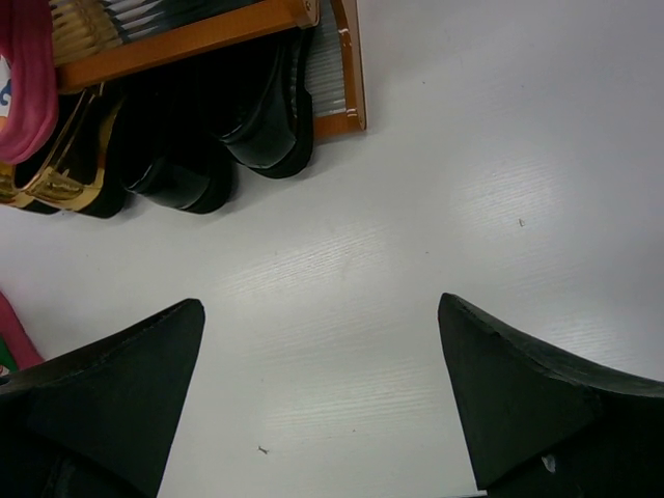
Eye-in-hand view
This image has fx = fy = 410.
Need depth of the spot at pixel (486, 294) from the camera.
1) 9.2 inches
2) 26.1 inches
3) 15.5 inches
3
camera to the spot at pixel (246, 329) distance pls
1) 12.7 inches
2) 27.7 inches
3) 18.7 inches
4) 8.6 inches
3
Say which is nearer to the lens: the spot at pixel (549, 289) or the spot at pixel (133, 239).
1) the spot at pixel (549, 289)
2) the spot at pixel (133, 239)
1
From the camera, how far is the spot at pixel (605, 79)?
1) 110.0 inches
2) 28.2 inches
3) 14.3 inches
4) 55.7 inches
3
